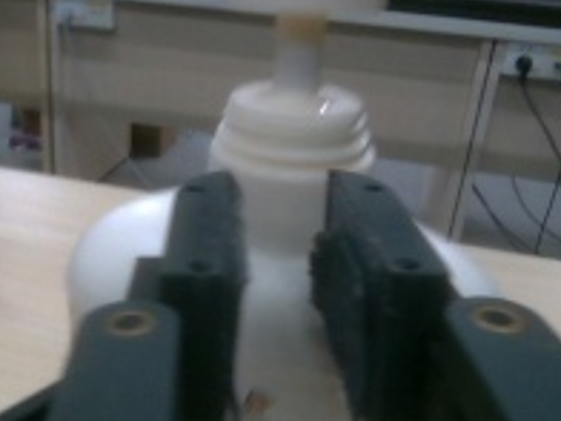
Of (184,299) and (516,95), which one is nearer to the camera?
(184,299)

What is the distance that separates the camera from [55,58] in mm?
1735

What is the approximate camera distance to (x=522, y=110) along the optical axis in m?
1.632

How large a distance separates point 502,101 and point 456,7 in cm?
59.9

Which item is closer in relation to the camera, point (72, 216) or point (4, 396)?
point (4, 396)

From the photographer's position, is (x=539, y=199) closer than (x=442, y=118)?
No

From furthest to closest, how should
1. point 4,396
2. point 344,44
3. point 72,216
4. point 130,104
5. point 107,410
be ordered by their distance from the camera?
point 130,104 → point 344,44 → point 72,216 → point 4,396 → point 107,410

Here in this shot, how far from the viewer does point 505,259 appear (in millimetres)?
516

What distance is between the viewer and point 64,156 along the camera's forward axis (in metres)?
1.885

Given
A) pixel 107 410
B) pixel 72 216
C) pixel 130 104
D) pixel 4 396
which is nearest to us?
pixel 107 410

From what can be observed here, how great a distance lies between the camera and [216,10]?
1.604 metres

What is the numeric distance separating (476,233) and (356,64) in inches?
27.80

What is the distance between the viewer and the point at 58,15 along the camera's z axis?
5.534ft

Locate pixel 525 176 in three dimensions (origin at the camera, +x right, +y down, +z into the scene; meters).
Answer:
(0.644, -0.093, 1.714)

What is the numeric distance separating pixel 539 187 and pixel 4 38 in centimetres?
159.5

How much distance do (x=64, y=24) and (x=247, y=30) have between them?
541mm

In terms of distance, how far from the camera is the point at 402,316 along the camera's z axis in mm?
77

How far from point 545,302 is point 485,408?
0.436 metres

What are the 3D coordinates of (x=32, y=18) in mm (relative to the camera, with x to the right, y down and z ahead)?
(-707, -548, 1695)

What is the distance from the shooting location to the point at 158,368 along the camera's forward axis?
0.062m

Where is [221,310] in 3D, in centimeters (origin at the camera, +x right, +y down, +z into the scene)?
(-0.7, 1.2, 7.6)

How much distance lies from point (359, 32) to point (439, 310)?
5.159 ft

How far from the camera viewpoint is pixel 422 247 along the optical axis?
3.24 inches
